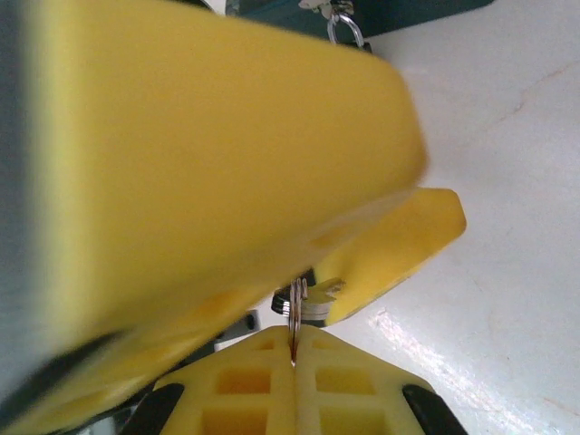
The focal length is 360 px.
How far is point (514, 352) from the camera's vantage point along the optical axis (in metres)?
0.19

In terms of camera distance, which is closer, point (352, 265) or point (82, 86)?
point (82, 86)

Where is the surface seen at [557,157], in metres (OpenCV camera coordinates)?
(0.135, -0.029, 0.175)

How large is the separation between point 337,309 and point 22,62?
11.9cm

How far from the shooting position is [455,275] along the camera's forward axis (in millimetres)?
209

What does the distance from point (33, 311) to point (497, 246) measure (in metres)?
0.21

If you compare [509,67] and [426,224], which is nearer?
[426,224]

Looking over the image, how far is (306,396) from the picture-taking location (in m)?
0.06

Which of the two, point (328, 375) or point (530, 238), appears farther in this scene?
point (530, 238)

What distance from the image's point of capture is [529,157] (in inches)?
7.23

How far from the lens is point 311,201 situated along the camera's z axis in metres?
0.03

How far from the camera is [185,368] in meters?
0.07

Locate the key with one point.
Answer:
(294, 313)

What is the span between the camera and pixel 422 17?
0.22 m

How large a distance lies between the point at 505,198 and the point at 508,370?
0.09 meters

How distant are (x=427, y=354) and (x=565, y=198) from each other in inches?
4.60

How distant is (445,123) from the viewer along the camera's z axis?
0.712ft

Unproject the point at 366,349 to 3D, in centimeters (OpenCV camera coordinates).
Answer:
(5.7, 9.5, 25.3)
